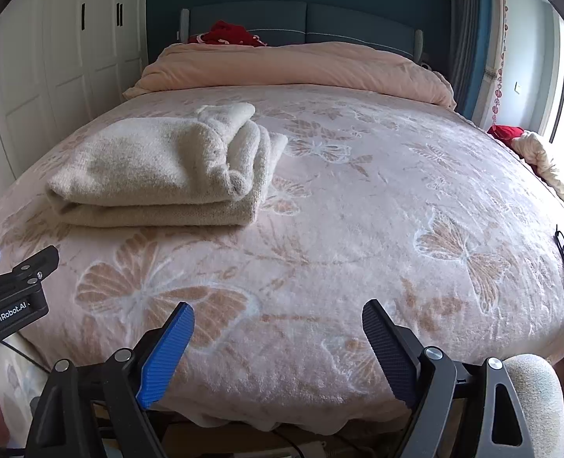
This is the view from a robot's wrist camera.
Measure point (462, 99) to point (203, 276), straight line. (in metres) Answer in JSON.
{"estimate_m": 2.113}
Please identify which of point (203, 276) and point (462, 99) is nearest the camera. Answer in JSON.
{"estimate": "point (203, 276)"}
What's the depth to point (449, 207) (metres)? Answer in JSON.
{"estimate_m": 0.261}
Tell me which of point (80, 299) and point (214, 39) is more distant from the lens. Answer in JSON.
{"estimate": "point (214, 39)"}
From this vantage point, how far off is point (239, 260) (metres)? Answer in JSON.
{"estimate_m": 0.183}
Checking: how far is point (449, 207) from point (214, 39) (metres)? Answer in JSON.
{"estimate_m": 1.443}
